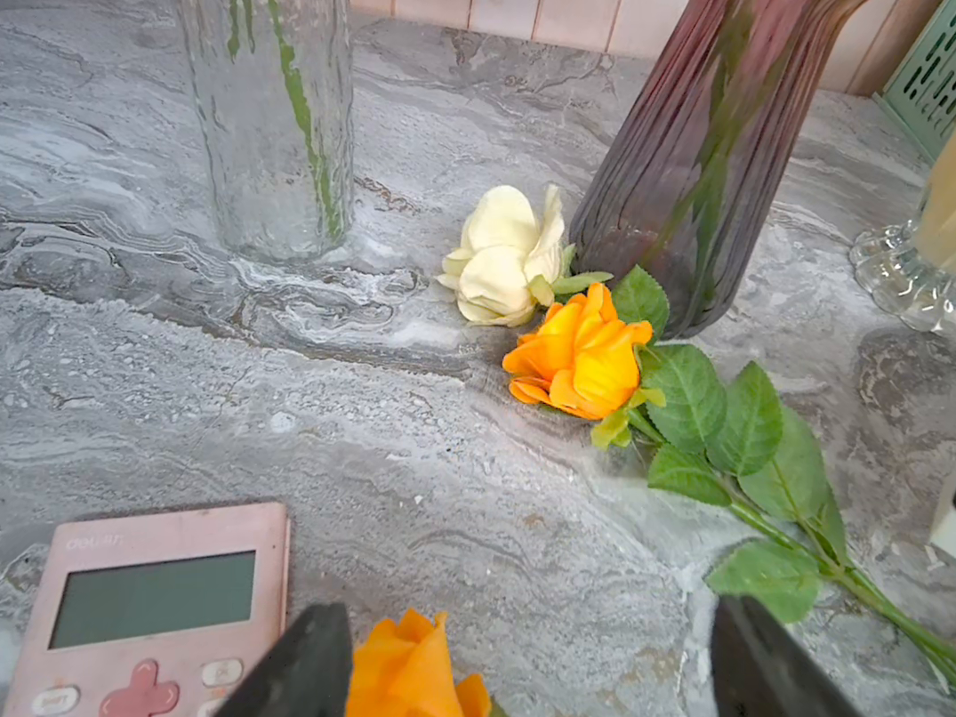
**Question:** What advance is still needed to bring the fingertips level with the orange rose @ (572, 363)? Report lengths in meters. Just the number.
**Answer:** 0.161

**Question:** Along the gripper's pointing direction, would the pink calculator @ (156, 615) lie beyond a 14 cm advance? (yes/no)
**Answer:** no

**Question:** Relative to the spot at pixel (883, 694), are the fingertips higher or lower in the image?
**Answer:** higher

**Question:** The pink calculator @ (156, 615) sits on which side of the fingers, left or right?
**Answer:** left

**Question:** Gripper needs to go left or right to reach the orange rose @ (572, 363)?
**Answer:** right

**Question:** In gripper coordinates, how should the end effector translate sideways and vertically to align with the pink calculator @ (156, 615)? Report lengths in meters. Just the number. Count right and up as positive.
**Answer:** (-0.126, -0.097)

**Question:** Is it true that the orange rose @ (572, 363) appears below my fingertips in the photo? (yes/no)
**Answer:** no

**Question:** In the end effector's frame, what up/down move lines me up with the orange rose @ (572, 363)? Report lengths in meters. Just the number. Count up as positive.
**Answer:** -0.064

